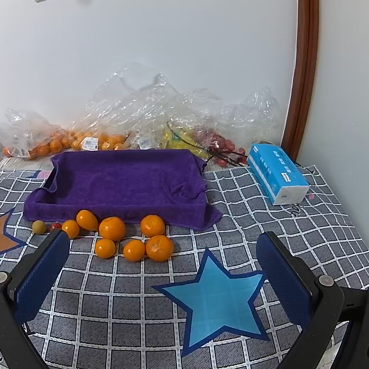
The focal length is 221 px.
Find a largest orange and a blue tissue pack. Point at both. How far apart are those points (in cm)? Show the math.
Largest orange: pixel (159, 248), depth ≈ 31.4 cm
Blue tissue pack: pixel (279, 173), depth ≈ 41.5 cm
Offset across the image ≈ 27.0 cm
Depth offset = 41.5 − 31.4 = 10.1 cm
Total distance = √(offset across the image² + depth offset²) = √(27.0² + 10.1²) = 28.8 cm
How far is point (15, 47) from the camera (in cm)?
51.1
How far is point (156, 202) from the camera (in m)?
0.435
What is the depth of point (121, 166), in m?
0.539
